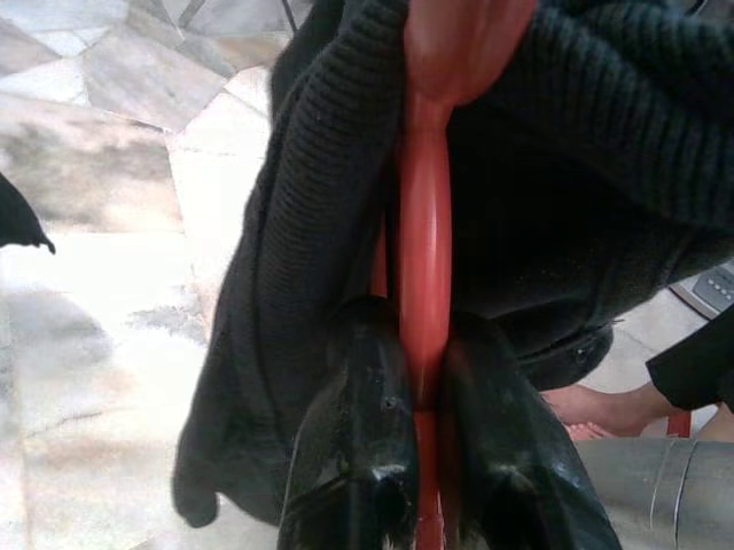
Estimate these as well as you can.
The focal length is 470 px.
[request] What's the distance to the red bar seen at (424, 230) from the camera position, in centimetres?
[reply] about 7.4 centimetres
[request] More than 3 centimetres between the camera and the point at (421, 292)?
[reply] yes
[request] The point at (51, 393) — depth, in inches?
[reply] about 27.1 inches
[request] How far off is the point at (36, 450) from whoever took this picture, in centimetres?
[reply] about 64.6 centimetres
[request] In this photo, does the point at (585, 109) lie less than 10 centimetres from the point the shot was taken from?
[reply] yes
